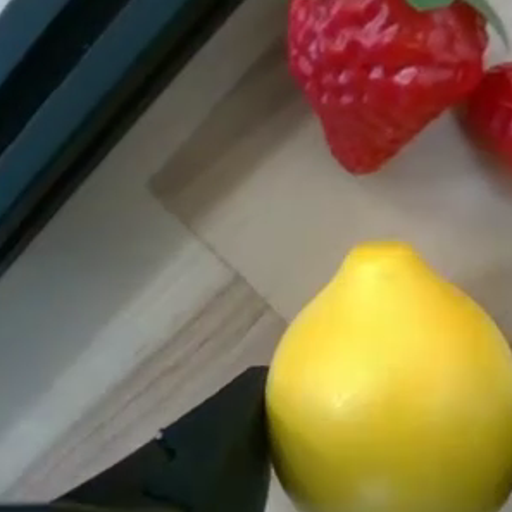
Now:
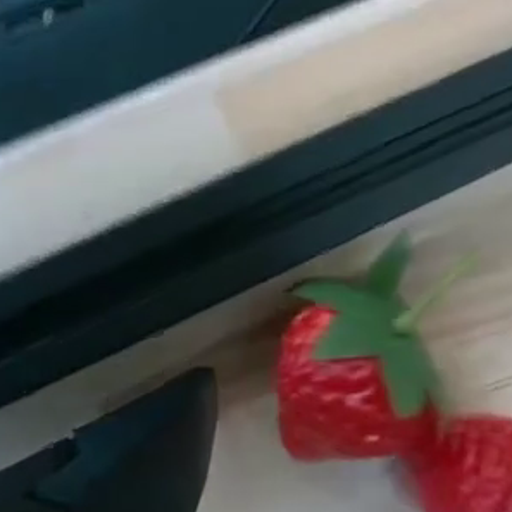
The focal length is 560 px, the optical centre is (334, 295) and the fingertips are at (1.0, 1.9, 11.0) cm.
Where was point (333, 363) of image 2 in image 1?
out of view
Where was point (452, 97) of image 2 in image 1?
out of view
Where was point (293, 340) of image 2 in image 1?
[294, 6]
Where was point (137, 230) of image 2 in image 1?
out of view
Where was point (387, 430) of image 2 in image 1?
[422, 56]
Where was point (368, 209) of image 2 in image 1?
out of view
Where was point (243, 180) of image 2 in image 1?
out of view
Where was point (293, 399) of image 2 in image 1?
[310, 72]
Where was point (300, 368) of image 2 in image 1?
[303, 25]
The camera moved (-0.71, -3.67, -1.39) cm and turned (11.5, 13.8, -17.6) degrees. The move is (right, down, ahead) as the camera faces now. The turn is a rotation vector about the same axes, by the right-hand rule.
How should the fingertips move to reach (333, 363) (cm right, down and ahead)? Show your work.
Same point in image 1: out of view, so can't triangulate
Depth ≈ 9.9 cm
Right of the camera = (x - centre x) * depth / focal length = (333 - 334) * 9.9 / 560 = 0.0 cm
Down from the camera = (y - centre y) * depth / focal length = (363 - 295) * 9.9 / 560 = 1.2 cm
Offset = (right, down, depth) - fingertips = (0.0, 1.2, 9.9) - (1.0, 1.9, 11.0) = (-1.0, -0.7, -1.1) cm
Between the fingers? maybe
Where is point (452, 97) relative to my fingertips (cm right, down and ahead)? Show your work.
Same point in image 1: out of view, so can't triangulate
Depth ≈ 10.4 cm
Right of the camera = (x - centre x) * depth / focal length = (452 - 334) * 10.4 / 560 = 2.2 cm
Down from the camera = (y - centre y) * depth / focal length = (97 - 295) * 10.4 / 560 = -3.7 cm
Offset = (right, down, depth) - fingertips = (2.2, -3.7, 10.4) - (1.0, 1.9, 11.0) = (1.2, -5.6, -0.6) cm
Between the fingers? no
